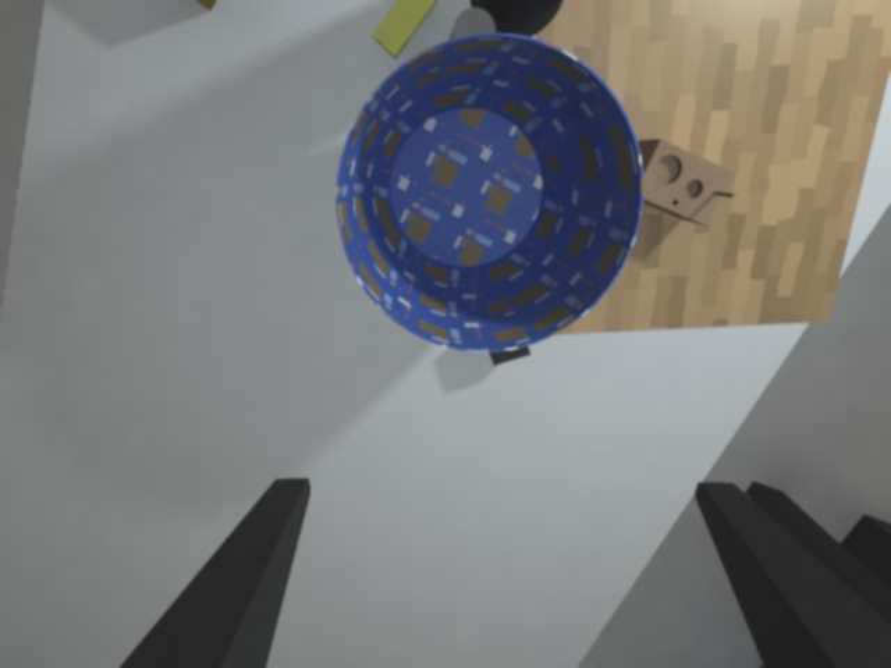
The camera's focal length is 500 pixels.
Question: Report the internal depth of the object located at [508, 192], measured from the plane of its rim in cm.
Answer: 17.8 centimetres.

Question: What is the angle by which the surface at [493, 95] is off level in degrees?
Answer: 72 deg.

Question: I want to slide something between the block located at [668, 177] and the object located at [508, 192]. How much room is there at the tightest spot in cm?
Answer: 6.4 centimetres.

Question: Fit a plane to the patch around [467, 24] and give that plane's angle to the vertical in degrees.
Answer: 90 deg.

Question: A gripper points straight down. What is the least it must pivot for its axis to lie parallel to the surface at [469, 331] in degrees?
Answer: 2 deg.

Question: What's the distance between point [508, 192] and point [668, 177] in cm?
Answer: 16.1 centimetres.

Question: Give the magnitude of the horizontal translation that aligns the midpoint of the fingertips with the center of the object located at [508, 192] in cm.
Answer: 5.0 centimetres.

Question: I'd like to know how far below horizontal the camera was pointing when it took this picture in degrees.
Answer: 70 deg.

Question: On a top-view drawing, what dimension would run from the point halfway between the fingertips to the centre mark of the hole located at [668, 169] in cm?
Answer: 24.1 centimetres.

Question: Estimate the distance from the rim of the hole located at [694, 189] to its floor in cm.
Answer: 0.9 centimetres.

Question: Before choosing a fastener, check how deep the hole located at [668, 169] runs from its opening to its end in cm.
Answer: 0.9 centimetres.

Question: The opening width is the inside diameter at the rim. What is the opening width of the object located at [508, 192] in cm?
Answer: 22.1 centimetres.

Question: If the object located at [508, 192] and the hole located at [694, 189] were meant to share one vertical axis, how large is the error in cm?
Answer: 22.5 centimetres.

